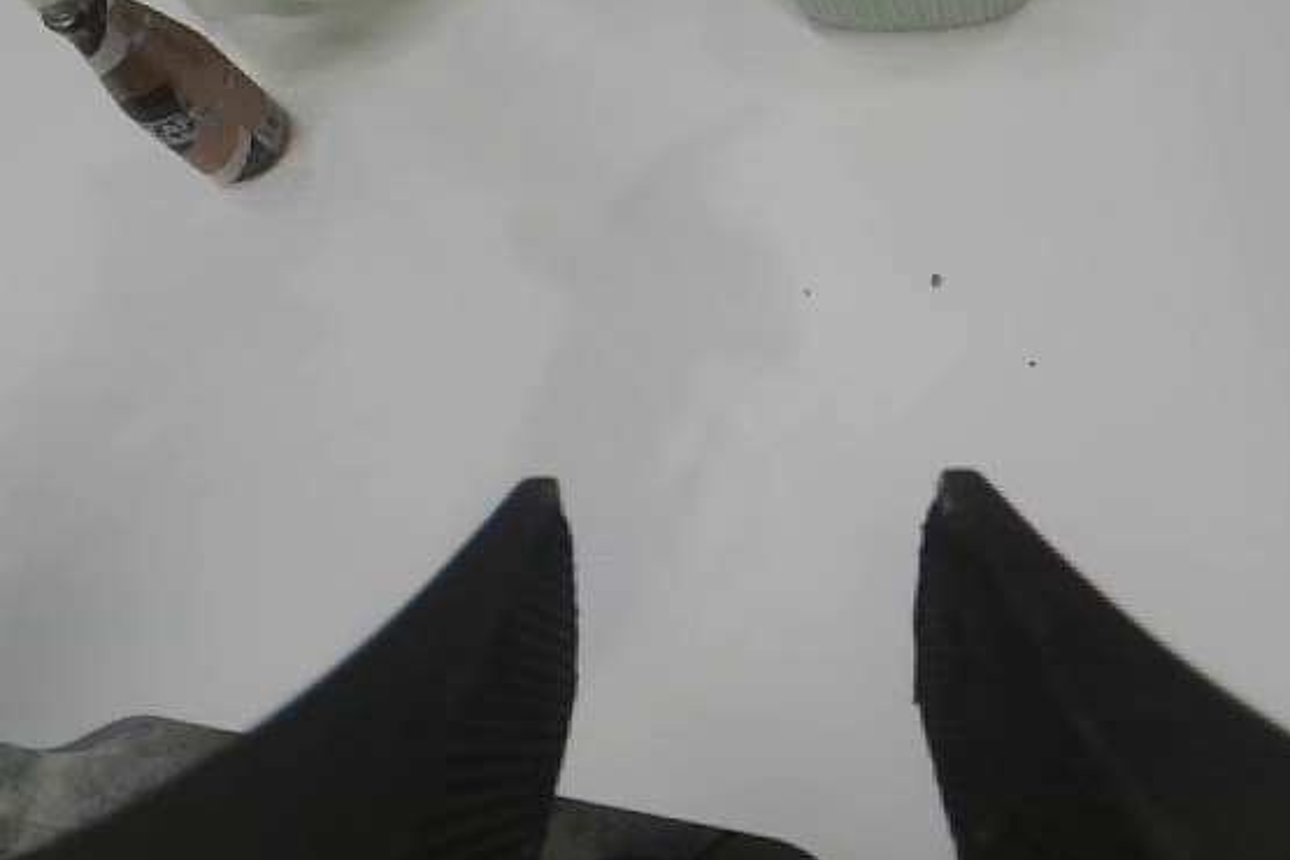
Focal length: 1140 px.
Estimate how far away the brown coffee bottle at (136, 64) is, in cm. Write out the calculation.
True size ≈ 4.9 cm
Edge pixels: (111, 93), (176, 21)
Size in the image = √((176 - 111)² + (93 - 21)²) = 97 px
Depth = focal length · true size / size in the image = 1140 · 4.9 / 97 = 57.6 cm
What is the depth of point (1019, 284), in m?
0.510
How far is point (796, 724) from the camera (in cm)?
45.5
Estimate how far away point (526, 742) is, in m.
0.097
